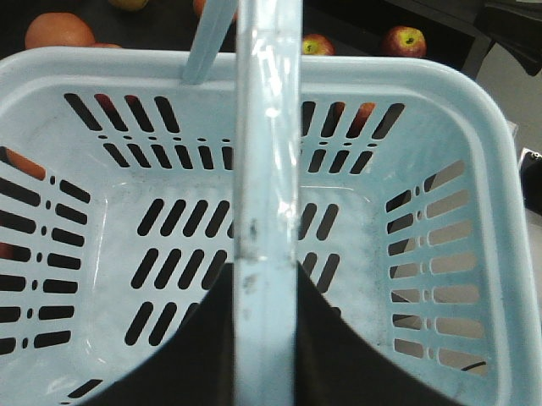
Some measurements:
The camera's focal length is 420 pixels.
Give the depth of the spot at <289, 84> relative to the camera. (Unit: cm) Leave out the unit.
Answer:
9.6
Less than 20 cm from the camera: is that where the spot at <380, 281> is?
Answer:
No.
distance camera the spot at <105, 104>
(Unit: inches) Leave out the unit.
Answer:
9.7
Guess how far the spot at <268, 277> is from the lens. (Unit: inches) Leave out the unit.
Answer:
3.3
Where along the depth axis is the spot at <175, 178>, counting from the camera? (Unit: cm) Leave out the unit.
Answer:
34.7
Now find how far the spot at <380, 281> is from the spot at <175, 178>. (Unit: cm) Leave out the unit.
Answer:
18.1
